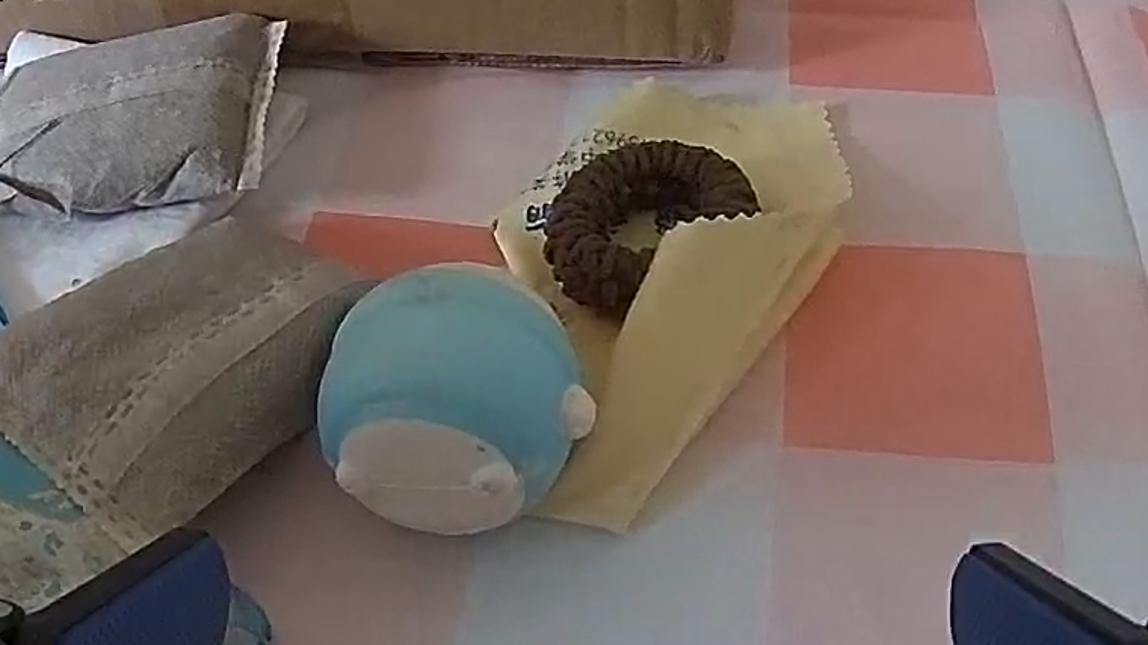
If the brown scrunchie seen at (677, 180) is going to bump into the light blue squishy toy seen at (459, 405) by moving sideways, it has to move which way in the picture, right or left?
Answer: left
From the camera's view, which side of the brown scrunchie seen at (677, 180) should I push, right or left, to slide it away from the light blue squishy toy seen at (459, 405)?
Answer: left
